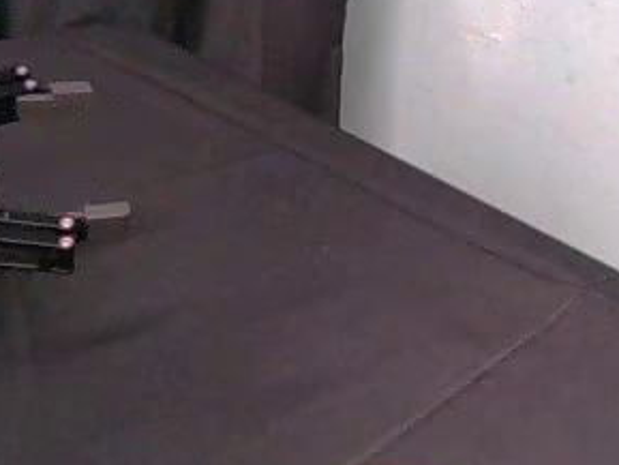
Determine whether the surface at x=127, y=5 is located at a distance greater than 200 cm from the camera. No.
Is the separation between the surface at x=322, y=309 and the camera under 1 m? Yes.
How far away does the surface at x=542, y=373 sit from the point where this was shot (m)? About 0.434 m.
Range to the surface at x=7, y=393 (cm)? About 42.5 cm.
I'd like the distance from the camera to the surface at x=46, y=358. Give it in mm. About 446 mm.
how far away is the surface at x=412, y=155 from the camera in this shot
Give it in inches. About 40.5 in.
